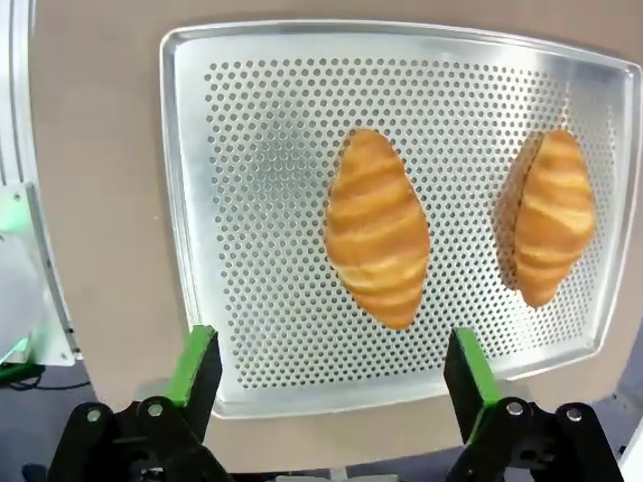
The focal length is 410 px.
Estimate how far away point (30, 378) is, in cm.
41.7
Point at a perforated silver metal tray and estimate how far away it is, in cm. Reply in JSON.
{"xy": [263, 100], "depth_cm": 26.1}
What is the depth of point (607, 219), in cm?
32.9
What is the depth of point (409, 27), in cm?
25.2
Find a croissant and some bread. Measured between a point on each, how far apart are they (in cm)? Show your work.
Croissant: at (375, 232), depth ≈ 25.1 cm
Bread: at (555, 223), depth ≈ 27.0 cm
Difference in the image plane ≈ 13.7 cm
Depth difference = 27.0 - 25.1 = 1.9 cm
Straight-line distance = √(difference in the image plane² + depth difference²) = √(13.7² + 1.9²) = 13.8 cm
